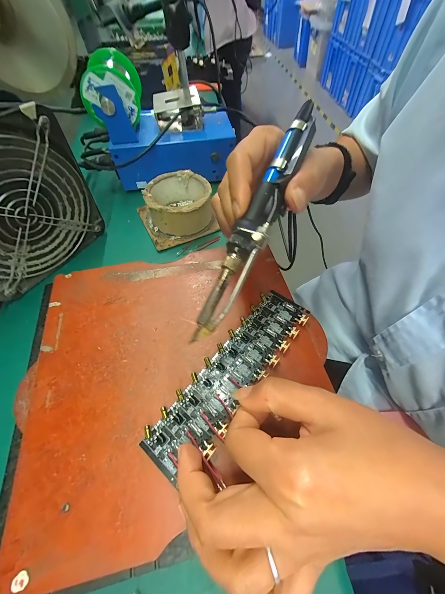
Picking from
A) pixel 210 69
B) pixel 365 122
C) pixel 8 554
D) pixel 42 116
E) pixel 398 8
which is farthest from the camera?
pixel 398 8

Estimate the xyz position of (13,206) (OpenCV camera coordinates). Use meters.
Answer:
(-0.198, -0.086, 0.225)

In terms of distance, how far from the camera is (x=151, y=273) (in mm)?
247

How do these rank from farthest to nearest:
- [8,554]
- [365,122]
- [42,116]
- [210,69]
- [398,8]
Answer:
[398,8] > [210,69] > [365,122] > [42,116] > [8,554]

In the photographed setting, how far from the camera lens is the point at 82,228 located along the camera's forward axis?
0.30 metres

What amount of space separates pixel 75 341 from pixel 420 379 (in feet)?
0.97

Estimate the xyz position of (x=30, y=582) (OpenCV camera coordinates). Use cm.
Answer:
(-10.6, 15.8, 13.1)

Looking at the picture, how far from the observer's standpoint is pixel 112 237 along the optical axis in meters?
0.33

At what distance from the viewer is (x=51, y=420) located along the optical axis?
173 mm

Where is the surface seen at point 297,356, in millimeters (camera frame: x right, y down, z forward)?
(63, 50, 199)

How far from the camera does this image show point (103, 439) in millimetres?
167

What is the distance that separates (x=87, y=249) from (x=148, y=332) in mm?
179

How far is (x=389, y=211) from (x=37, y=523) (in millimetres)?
340

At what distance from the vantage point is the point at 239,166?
169mm

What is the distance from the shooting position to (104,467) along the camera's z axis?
0.16 meters

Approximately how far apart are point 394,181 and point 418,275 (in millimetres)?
84

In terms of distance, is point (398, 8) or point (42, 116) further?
point (398, 8)

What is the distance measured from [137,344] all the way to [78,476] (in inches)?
3.71

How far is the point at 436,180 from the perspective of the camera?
6.90 inches

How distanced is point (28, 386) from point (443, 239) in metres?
0.34

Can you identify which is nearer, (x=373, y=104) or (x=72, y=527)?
(x=72, y=527)

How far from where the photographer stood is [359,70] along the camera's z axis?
176.2cm

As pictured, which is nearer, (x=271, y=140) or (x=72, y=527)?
(x=72, y=527)
